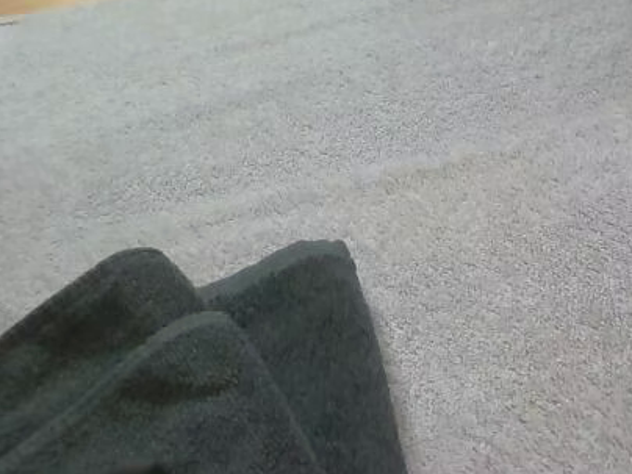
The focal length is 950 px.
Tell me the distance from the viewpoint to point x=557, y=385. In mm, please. Somewhere near 299 millimeters.
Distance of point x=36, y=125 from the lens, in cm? Its depth is about 46.3 centimeters.
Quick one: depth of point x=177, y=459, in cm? 27.5 centimeters.
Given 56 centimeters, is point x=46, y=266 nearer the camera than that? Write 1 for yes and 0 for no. 1
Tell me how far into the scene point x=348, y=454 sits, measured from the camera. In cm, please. The camera is 27.8 centimeters from point x=348, y=454.
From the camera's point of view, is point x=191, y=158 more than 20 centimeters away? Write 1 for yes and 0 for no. 1
